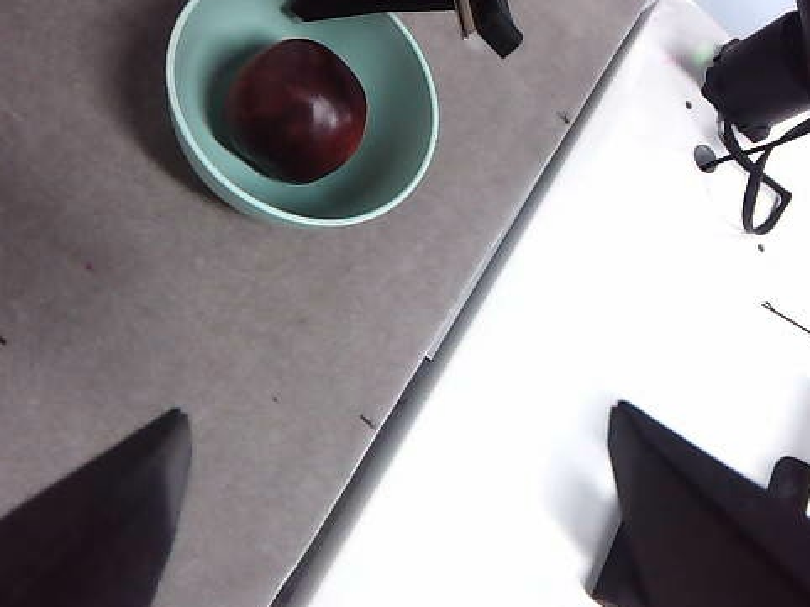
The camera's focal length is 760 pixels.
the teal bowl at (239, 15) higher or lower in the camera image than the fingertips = higher
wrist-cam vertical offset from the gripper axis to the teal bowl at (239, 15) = 5 cm up
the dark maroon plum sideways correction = 5 cm left
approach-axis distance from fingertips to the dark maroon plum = 21 cm
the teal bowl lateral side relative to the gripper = left
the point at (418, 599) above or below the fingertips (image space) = below
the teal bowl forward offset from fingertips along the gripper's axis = 25 cm
